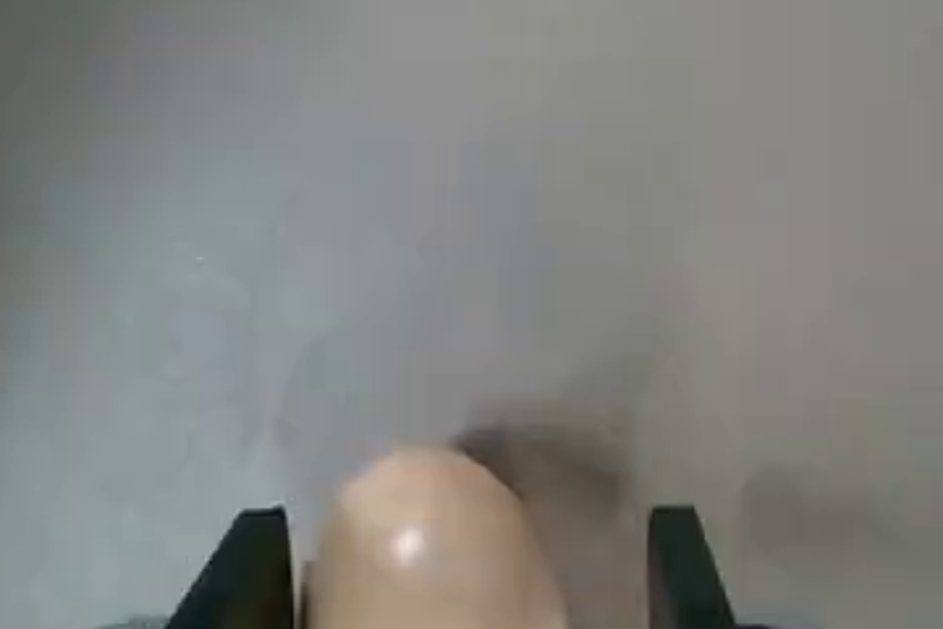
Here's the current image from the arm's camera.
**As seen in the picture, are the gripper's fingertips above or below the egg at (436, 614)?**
above

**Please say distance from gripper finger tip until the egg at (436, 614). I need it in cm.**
1.6

